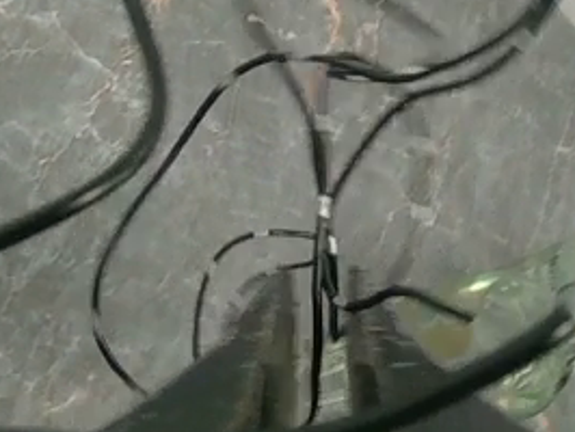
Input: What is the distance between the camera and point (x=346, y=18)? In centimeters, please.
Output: 51.4 centimeters.
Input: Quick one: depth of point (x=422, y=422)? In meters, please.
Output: 0.084 meters.
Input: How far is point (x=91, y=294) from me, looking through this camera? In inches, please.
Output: 15.1 inches.
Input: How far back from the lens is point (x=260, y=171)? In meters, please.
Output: 0.447 meters.
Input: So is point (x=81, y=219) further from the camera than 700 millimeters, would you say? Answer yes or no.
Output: No.
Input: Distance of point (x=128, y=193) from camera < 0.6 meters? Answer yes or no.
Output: Yes.
